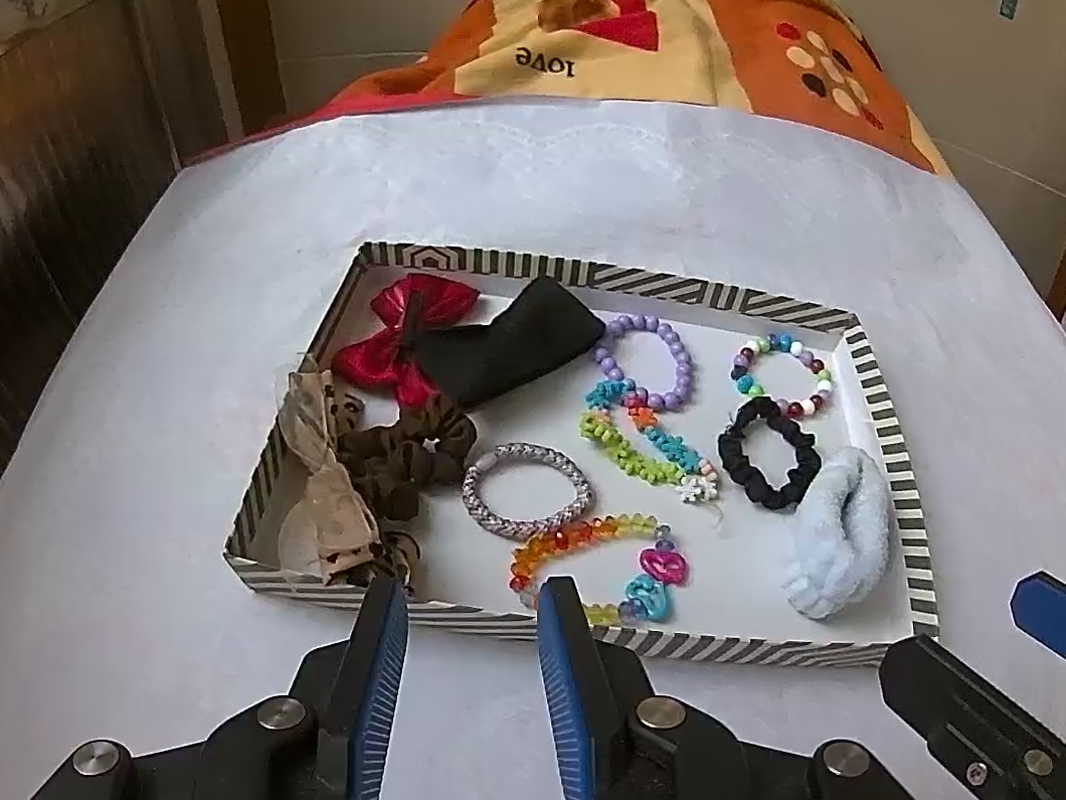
Tapping the red bow at (402, 332) on its left side as the camera sees it: will that move the red bow at (402, 332) away from the fluffy pale scrunchie at (842, 537)?
Answer:
No.
If this image had been mistakenly mirrored left-to-right, on which side of the fluffy pale scrunchie at (842, 537) would the brown scrunchie at (409, 452) appear, right or left?
Answer:
Right.
